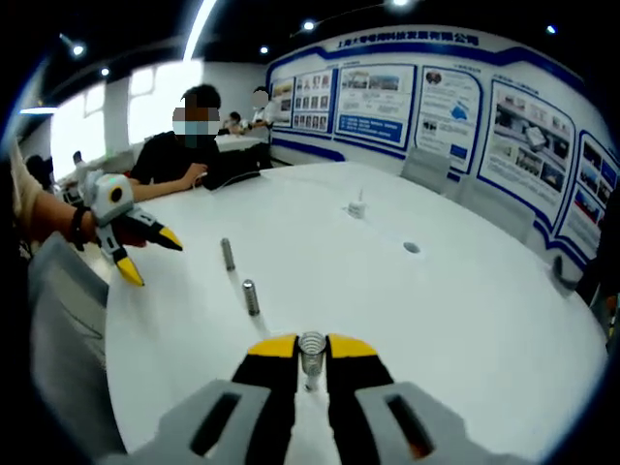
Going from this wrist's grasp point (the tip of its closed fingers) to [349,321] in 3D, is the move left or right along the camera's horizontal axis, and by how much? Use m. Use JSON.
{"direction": "right", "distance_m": 0.044}

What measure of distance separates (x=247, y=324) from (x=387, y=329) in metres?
0.183

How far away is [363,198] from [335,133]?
2476 millimetres

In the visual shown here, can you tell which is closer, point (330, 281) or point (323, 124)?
point (330, 281)

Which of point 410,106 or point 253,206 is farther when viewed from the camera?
point 410,106

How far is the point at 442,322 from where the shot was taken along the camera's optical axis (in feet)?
0.811

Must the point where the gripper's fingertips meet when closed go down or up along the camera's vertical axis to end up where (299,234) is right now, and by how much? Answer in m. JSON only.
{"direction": "up", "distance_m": 0.072}

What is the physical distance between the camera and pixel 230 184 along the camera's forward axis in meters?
0.669

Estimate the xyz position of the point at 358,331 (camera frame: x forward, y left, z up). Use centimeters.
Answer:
(23.9, -5.9, -11.8)

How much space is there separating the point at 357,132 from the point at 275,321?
105.07 inches

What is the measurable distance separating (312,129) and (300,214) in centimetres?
307.1

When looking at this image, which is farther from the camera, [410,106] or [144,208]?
[410,106]

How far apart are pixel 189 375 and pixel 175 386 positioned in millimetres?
24

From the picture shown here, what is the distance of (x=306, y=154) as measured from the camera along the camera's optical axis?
3365mm

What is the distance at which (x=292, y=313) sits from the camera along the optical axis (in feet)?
0.849

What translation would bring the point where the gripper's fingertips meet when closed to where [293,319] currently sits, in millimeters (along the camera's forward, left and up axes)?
(125, 30, -41)

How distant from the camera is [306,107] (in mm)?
2916

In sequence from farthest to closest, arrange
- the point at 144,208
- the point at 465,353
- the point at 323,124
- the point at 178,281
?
the point at 323,124, the point at 144,208, the point at 178,281, the point at 465,353

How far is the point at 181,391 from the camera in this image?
13.9 centimetres

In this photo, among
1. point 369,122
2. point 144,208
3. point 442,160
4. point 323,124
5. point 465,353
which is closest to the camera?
point 465,353

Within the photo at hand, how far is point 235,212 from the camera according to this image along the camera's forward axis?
0.489 meters

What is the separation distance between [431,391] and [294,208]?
1.600 ft

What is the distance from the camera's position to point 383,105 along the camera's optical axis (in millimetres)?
1909

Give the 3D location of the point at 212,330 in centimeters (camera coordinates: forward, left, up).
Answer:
(21.8, 12.8, -11.5)

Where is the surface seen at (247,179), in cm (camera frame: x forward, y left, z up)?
(72.1, 24.9, 22.8)

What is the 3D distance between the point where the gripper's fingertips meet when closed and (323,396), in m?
0.109

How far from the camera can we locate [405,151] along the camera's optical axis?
1.942 m
